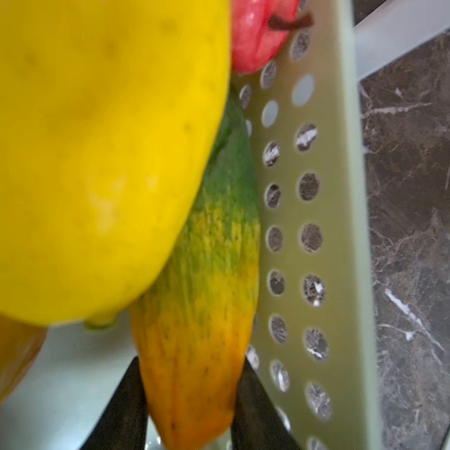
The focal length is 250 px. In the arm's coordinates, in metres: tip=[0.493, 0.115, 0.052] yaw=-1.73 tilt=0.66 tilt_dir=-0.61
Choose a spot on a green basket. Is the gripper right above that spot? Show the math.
Green basket: at (332, 195)
Where the gripper would land: (186, 366)
Error right in the image: about 0.030 m
Error up in the image: about 0.054 m
Image right, in the arm's axes = (cos(yaw), sin(yaw)) = (cos(-1.73), sin(-1.73)) = (-0.159, -0.987)
Image up, in the arm's axes = (-sin(yaw), cos(yaw)) = (0.987, -0.159)
Move = error right * image right + error up * image up = 0.030 * (-0.159, -0.987) + 0.054 * (0.987, -0.159) = (0.049, -0.038) m
Goal = tip + move = (0.493, 0.115) + (0.049, -0.038) = (0.542, 0.077) m
Distance to move = sqrt(0.049^2 + (-0.038)^2) = 0.062 m
Lined up (within 0.02 m)? 0.062 >= 0.02, so no
